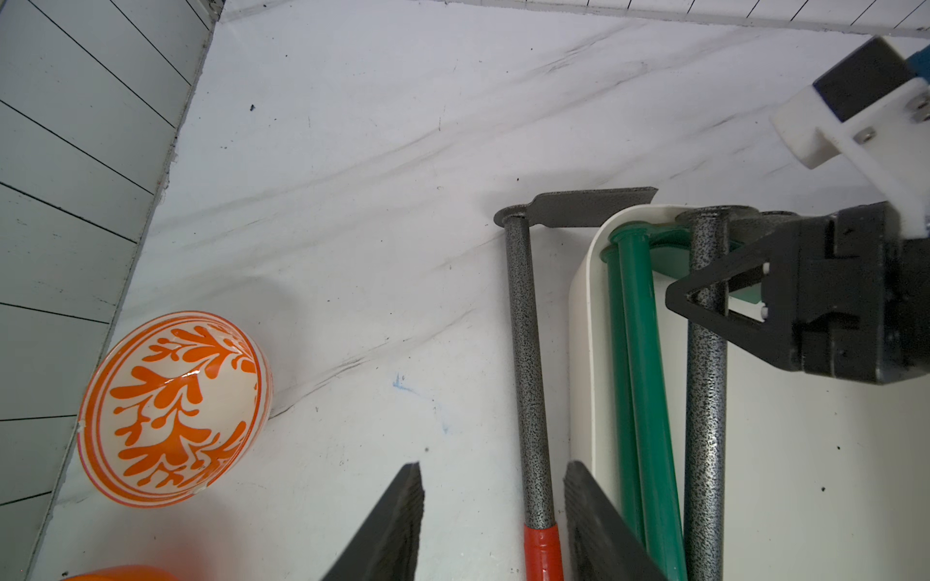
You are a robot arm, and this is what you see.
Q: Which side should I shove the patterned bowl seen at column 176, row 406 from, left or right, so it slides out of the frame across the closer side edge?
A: right
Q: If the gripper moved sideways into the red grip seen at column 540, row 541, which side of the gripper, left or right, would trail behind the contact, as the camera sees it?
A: left
